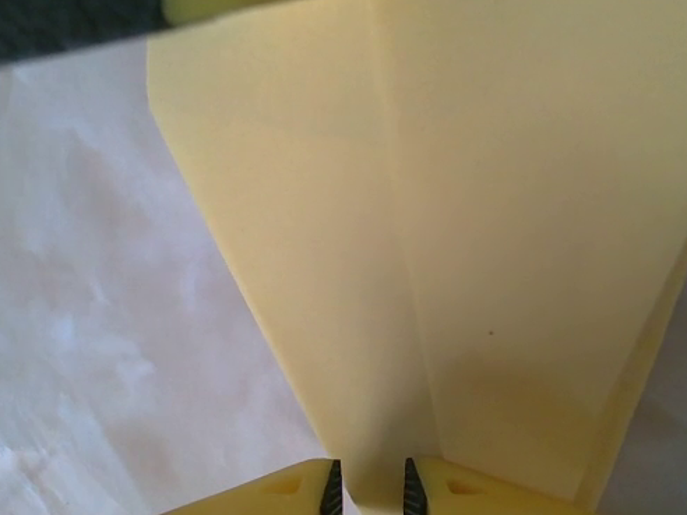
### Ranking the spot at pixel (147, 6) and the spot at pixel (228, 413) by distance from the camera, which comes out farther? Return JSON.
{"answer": "spot at pixel (228, 413)"}

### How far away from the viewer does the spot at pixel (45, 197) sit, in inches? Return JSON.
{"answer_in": 5.5}

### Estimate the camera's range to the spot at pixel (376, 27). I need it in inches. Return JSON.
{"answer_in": 3.1}

